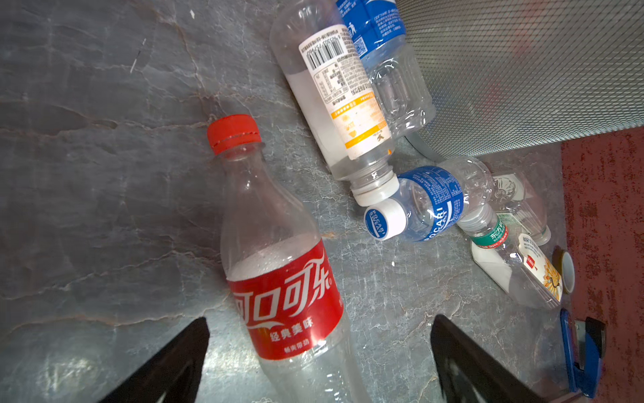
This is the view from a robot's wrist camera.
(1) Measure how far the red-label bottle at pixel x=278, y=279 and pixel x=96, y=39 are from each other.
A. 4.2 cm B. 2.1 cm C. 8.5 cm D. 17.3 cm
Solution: D. 17.3 cm
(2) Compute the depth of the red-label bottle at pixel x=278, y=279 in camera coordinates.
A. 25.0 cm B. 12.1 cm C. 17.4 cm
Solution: B. 12.1 cm
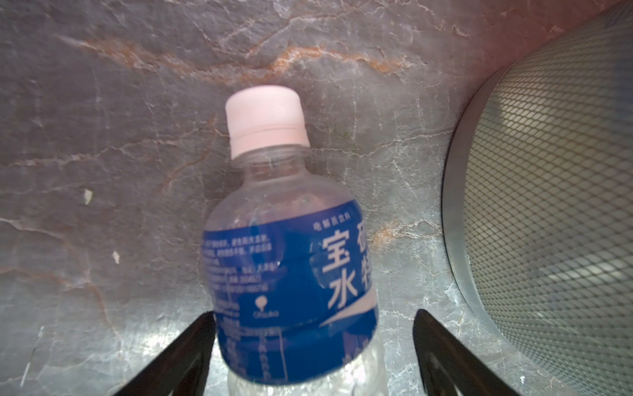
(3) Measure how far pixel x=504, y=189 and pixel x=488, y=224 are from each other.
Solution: 2.0 cm.
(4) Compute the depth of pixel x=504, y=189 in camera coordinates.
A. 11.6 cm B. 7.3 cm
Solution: A. 11.6 cm
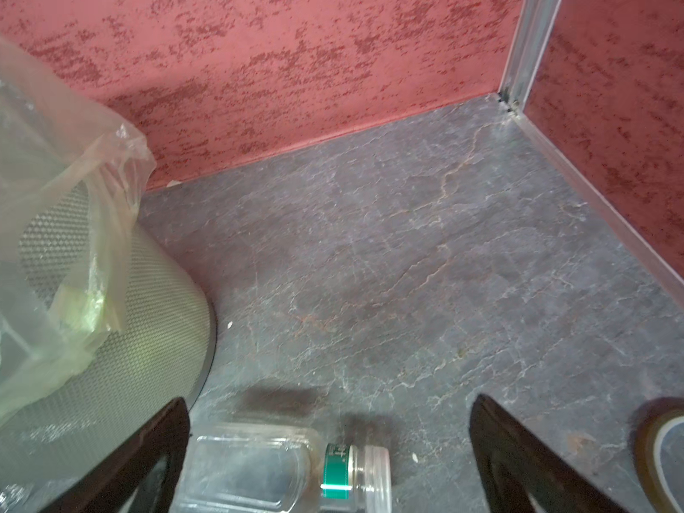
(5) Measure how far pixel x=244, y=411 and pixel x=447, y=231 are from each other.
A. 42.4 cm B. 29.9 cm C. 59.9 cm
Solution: B. 29.9 cm
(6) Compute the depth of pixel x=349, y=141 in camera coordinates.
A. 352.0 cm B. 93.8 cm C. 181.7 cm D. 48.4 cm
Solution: D. 48.4 cm
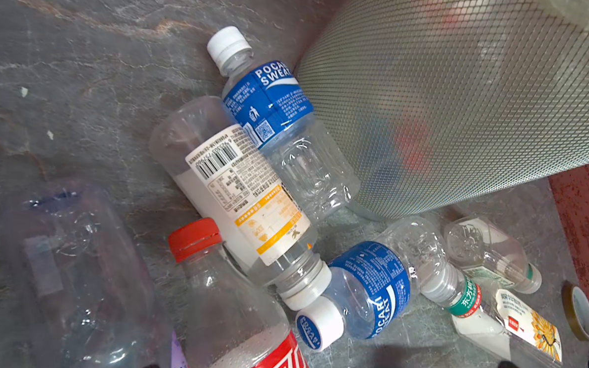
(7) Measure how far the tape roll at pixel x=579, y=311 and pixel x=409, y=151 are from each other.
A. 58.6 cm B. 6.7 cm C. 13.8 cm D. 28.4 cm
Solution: A. 58.6 cm
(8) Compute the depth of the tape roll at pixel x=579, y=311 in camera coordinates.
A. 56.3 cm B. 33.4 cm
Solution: A. 56.3 cm
